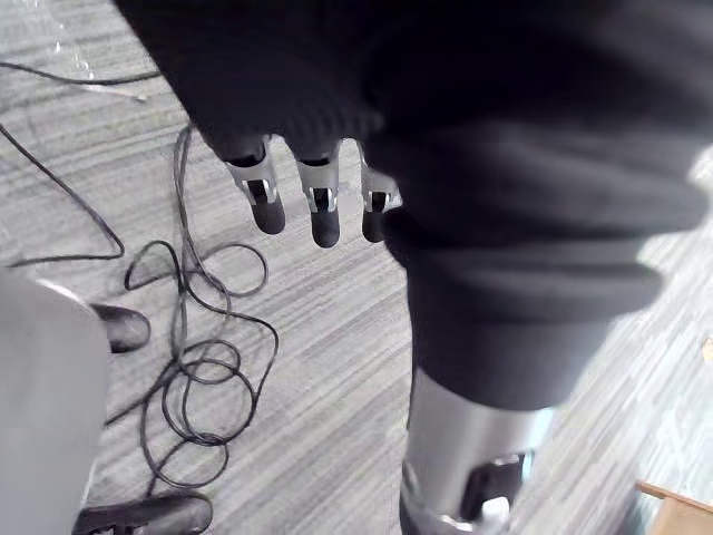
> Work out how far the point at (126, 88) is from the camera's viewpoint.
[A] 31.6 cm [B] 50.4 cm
[B] 50.4 cm
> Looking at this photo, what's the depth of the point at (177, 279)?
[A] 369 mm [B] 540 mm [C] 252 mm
[B] 540 mm
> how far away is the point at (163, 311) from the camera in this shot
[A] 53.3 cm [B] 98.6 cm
[A] 53.3 cm
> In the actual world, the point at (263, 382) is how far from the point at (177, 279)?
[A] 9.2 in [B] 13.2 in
[A] 9.2 in
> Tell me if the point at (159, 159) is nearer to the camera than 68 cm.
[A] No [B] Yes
[B] Yes
